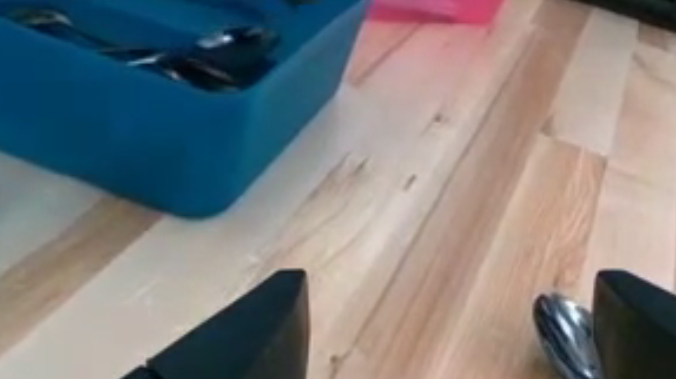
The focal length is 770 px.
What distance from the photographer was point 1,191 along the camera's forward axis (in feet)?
1.04

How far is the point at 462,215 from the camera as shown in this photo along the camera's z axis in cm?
36.8

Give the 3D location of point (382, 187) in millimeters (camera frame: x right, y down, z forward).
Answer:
(22, -1, 375)

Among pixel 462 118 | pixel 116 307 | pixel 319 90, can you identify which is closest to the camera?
pixel 116 307

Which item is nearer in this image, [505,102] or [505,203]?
[505,203]

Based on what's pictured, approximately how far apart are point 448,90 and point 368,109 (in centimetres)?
6.9

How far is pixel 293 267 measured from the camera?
0.31 m

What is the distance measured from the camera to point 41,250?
295 mm

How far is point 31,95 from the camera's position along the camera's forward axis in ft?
1.00

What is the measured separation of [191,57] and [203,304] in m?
0.17

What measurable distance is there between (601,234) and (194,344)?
1.085 ft

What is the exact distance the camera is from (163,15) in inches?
18.44

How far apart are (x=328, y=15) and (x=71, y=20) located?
0.496ft

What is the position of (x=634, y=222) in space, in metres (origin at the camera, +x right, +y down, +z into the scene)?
(0.155, 0.017, 0.391)

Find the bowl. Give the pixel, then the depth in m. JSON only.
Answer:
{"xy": [573, 347], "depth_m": 0.284}

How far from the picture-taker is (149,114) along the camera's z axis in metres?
0.29

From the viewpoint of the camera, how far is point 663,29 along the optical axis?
66.9 cm
